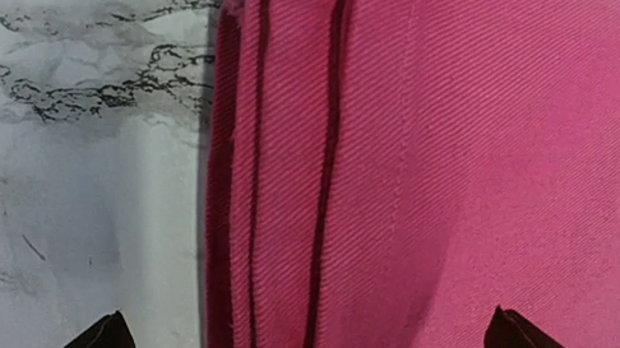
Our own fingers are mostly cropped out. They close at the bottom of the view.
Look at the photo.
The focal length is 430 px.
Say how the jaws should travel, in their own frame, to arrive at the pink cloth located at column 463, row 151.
Move the gripper 1.8 inches right, 1.1 inches up and 1.7 inches forward.

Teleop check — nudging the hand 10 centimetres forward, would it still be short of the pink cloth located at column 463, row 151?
no

